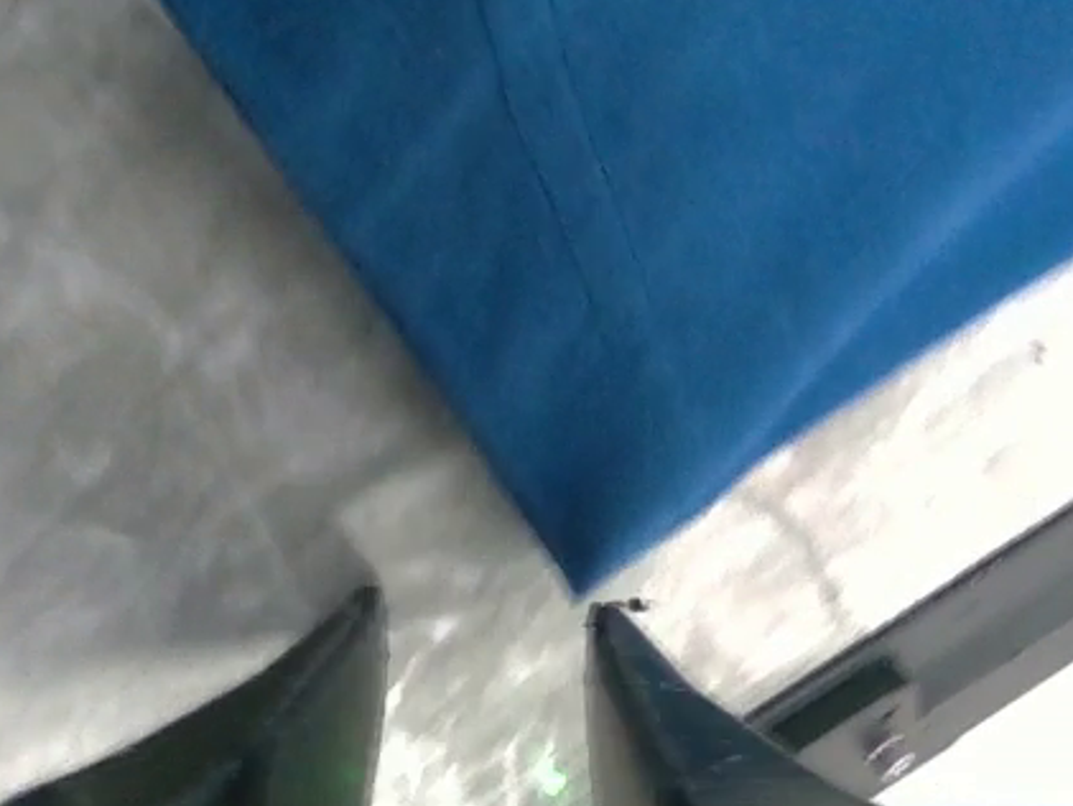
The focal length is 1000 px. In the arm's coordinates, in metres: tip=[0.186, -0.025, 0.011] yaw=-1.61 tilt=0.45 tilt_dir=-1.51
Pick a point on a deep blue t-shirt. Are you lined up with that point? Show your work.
Deep blue t-shirt: at (732, 141)
Spot straight below the gripper: (457, 571)
Gap right in the picture ≈ 0.034 m
Gap up in the picture ≈ 0.067 m
Picture right, in the arm's axes = (cos(yaw), sin(yaw)) = (cos(-1.61), sin(-1.61)) = (-0.039, -0.999)
Picture up, in the arm's axes = (-sin(yaw), cos(yaw)) = (0.999, -0.039)
Move = gap right * picture right + gap up * picture up = 0.034 * (-0.039, -0.999) + 0.067 * (0.999, -0.039) = (0.066, -0.037) m
New position = tip + move = (0.186, -0.025) + (0.066, -0.037) = (0.252, -0.062) m
Distance to move = sqrt(0.066^2 + (-0.037)^2) = 0.076 m
Lined up (within 0.02 m)? 0.076 >= 0.02, so no
